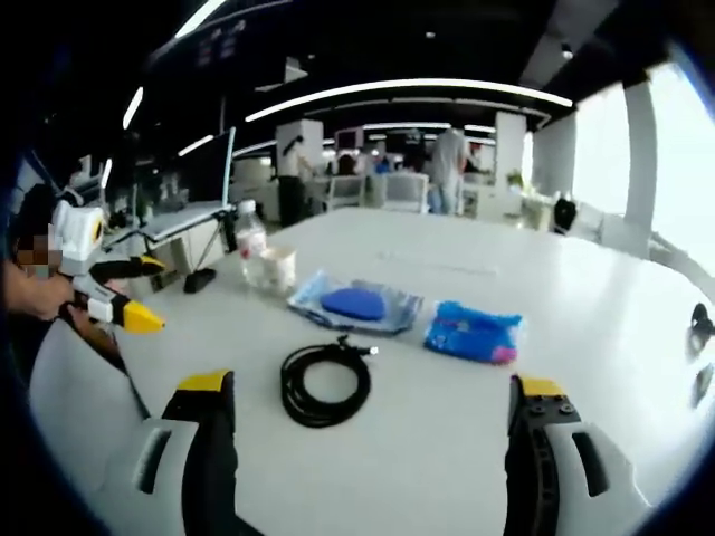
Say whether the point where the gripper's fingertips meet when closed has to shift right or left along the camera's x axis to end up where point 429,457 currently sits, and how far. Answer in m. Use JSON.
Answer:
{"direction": "right", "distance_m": 0.044}

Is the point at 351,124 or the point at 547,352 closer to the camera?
the point at 547,352

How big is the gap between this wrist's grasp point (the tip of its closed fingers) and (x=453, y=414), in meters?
0.144

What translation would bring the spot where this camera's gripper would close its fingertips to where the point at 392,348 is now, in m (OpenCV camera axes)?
(0.021, 0.048, 0.177)

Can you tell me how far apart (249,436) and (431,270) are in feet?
1.519

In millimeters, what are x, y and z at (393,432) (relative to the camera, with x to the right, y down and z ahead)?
(24, 157, 192)

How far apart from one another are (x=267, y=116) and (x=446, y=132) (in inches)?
182.92

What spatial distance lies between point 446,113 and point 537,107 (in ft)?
7.572

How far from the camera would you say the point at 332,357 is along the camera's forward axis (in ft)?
0.932

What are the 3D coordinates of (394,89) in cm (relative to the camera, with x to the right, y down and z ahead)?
(55.9, -388.4, 394.8)

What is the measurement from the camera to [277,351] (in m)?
0.297

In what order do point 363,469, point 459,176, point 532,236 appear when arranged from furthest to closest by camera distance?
point 459,176
point 532,236
point 363,469

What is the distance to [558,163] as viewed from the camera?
10.784 ft

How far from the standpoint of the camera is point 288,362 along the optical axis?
27.9cm

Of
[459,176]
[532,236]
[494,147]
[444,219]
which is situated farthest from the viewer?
[494,147]

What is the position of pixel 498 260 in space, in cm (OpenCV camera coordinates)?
(34.9, -2.9, 56.9)

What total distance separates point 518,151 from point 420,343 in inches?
231.34

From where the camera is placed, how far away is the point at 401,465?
158 millimetres

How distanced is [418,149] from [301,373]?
3.477 m

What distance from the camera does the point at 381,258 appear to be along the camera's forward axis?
1.934ft

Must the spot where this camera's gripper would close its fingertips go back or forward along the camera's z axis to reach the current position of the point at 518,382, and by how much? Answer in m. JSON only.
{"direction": "back", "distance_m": 0.043}

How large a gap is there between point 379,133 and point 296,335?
20.133 feet

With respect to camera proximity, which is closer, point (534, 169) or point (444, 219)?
point (444, 219)

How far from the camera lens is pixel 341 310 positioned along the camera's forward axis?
0.370 metres

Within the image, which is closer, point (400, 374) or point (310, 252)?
point (400, 374)

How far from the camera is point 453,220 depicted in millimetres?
956

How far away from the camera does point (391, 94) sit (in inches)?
164.55
